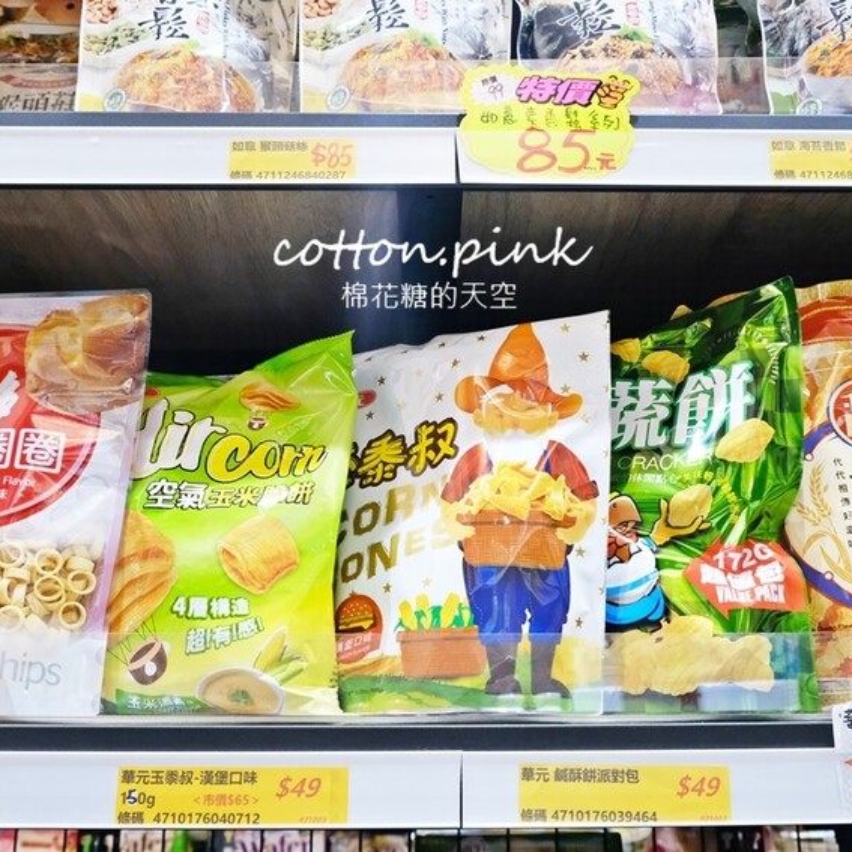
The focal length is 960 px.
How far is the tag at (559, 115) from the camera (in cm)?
67.6
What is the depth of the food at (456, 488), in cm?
67.8
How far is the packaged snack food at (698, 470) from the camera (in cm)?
68.8
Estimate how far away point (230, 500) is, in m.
0.637
